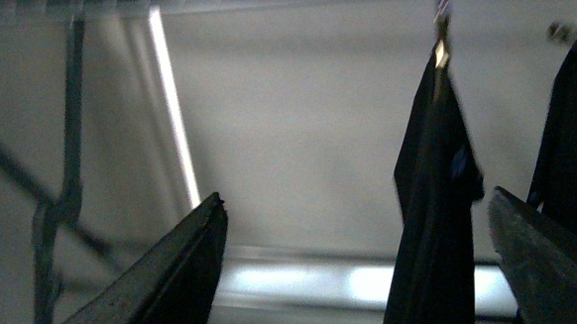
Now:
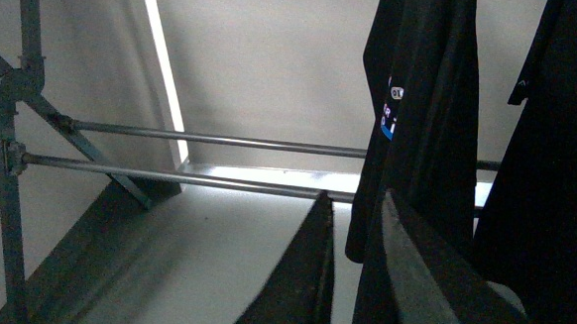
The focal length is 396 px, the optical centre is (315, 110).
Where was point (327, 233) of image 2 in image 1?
on the gripper
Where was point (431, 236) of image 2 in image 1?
on the gripper
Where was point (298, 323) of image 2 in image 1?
on the gripper
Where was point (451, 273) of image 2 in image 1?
on the gripper
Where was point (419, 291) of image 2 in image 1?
on the gripper
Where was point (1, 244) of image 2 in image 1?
out of view
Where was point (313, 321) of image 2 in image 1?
on the gripper
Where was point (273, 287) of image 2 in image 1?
on the gripper
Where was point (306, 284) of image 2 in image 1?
on the gripper
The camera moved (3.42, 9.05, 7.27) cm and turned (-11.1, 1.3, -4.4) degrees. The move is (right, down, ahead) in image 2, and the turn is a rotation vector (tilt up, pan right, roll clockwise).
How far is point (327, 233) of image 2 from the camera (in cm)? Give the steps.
In image 1: it moves with the camera, so can't triangulate
Depth by eye ≈ 8.2 cm
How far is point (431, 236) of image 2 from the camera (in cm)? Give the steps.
In image 1: it moves with the camera, so can't triangulate
Depth by eye ≈ 7.9 cm
